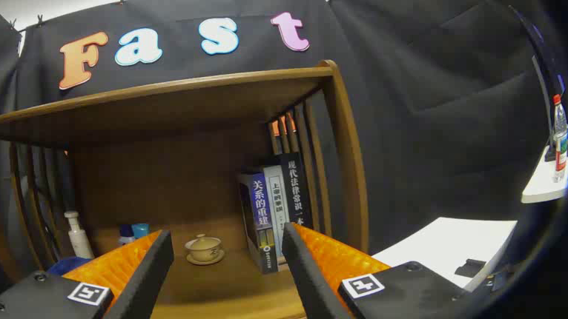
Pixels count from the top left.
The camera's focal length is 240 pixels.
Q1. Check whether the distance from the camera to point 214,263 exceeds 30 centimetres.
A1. Yes.

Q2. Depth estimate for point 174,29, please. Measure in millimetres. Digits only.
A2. 924

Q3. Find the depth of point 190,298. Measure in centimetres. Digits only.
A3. 36

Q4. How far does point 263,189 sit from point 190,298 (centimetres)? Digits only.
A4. 28

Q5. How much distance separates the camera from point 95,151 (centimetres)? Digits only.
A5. 50

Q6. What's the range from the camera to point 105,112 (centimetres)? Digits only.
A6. 26

